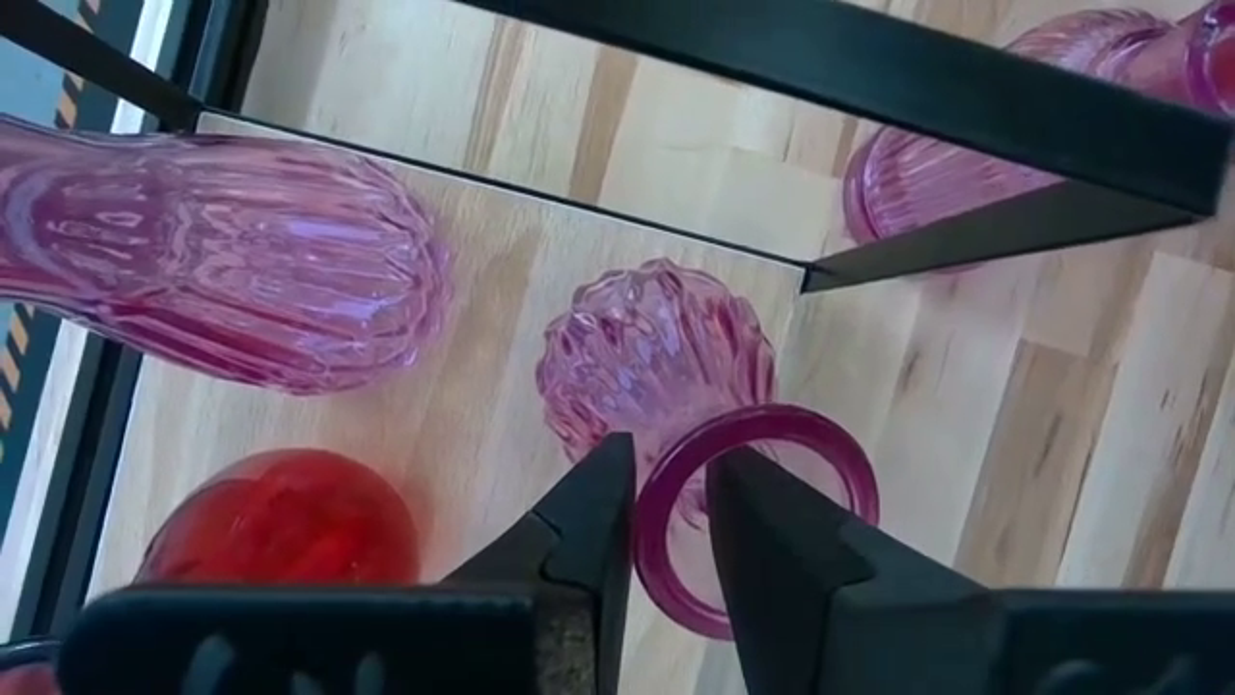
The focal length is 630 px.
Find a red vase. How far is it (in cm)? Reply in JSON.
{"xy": [298, 520], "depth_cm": 15.5}
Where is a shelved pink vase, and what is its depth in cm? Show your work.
Pixel: (242, 251)
Endpoints: (210, 374), (230, 135)
Size in pixels = √((230 − 210)² + (374 − 135)²) = 240 px
Physical size ≈ 4.9 cm
Depth = focal length × physical size / size in pixels = 630 × 4.9 / 240 = 12.9 cm
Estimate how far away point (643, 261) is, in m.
0.198
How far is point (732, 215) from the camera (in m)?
0.244
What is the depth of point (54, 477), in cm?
22.0
